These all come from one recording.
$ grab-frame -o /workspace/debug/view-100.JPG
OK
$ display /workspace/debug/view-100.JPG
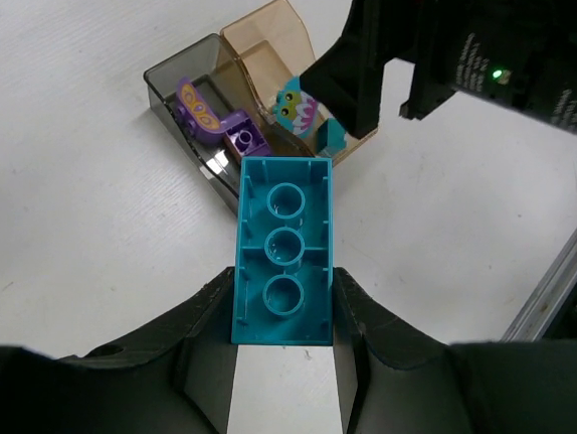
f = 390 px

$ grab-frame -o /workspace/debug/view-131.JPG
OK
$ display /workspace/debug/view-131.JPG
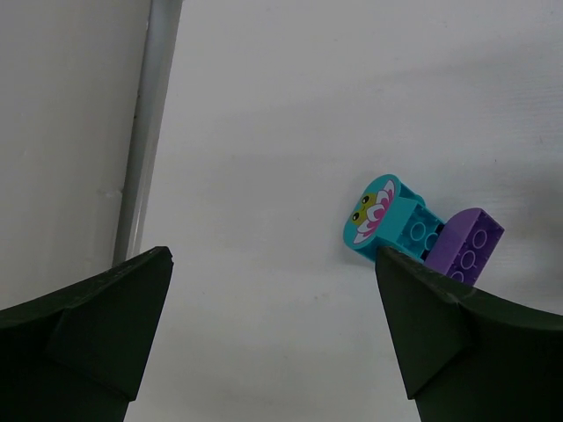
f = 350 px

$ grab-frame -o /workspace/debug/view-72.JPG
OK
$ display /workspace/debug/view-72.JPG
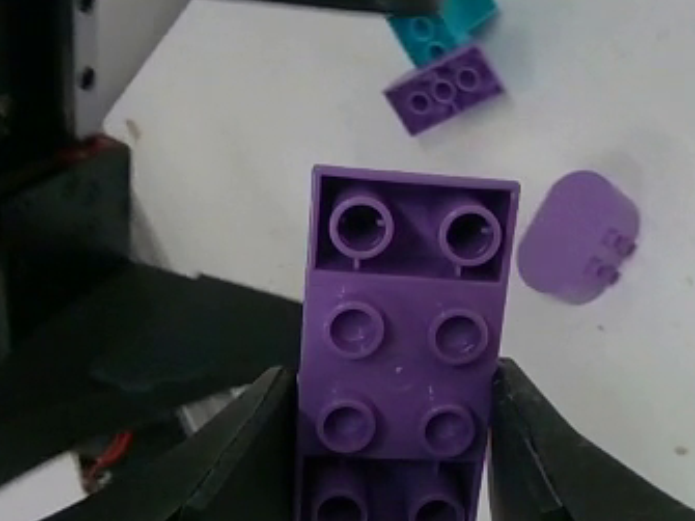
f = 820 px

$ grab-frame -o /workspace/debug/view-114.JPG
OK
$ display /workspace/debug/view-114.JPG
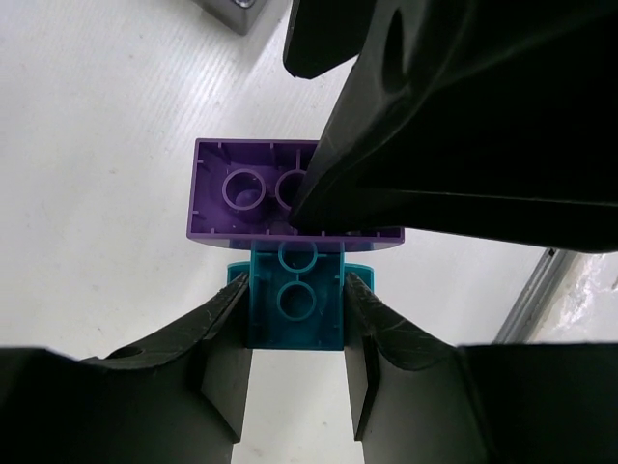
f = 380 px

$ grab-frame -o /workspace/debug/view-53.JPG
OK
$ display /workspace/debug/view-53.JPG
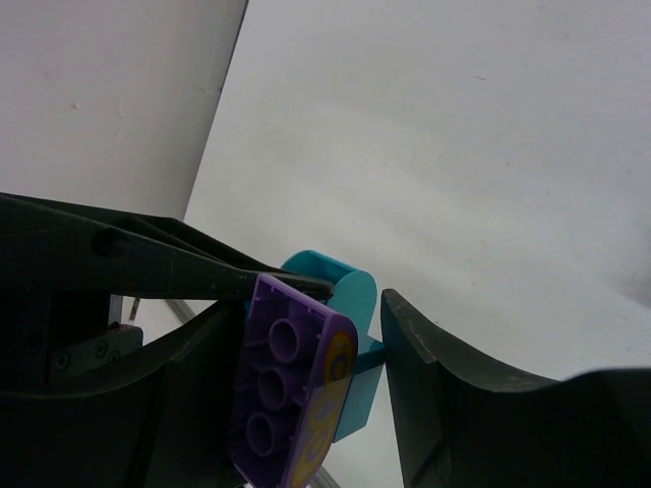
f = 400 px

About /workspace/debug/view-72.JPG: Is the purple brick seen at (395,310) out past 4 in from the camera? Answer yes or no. yes
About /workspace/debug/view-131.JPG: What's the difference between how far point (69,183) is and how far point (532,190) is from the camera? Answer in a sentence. The distance from the camera to point (69,183) minus the distance to point (532,190) comes out to 5.6 in.
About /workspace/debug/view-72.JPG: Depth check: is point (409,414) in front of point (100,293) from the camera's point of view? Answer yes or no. yes
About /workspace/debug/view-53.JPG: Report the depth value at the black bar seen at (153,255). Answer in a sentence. Along the camera's viewing axis, the black bar seen at (153,255) is 4.6 in out.
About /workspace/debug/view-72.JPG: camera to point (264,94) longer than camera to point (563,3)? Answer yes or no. yes
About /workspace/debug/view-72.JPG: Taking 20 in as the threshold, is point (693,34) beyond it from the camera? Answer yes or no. no
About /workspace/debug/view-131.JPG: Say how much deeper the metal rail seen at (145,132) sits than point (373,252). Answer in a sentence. The depth gap between point (373,252) and the farther metal rail seen at (145,132) is 7.0 in.
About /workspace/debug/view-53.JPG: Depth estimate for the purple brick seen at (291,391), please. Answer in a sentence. The scene depth at the purple brick seen at (291,391) is 4.4 in.
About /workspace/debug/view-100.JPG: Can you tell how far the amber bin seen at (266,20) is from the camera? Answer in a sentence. As far as I can tell, the amber bin seen at (266,20) is 15.8 in from the camera.
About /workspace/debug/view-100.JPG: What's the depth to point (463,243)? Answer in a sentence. The z-distance from the camera to point (463,243) is 19.1 in.
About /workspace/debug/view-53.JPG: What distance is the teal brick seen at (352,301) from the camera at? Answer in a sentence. The camera sees the teal brick seen at (352,301) at a depth of 6.4 in.
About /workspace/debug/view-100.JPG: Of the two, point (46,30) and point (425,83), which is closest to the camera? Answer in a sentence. Between point (46,30) and point (425,83), the one that comes first in depth is point (425,83).
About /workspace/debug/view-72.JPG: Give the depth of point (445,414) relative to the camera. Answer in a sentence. The range from the camera to point (445,414) is 5.1 in.
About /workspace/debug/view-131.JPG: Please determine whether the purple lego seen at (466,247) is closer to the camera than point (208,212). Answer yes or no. yes
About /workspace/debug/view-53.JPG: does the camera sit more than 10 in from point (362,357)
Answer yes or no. no
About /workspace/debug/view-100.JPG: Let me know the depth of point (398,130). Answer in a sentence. Relative to the camera, point (398,130) sits at a depth of 18.9 in.
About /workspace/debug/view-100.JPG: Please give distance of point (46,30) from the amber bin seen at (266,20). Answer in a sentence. The 3D distance between point (46,30) and the amber bin seen at (266,20) comes to 8.1 in.
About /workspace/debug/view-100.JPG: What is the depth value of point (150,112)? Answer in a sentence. The distance from the camera to point (150,112) comes out to 15.4 in.
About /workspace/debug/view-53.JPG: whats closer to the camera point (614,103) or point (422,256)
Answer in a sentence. The nearer to the camera, of point (614,103) and point (422,256), is point (614,103).
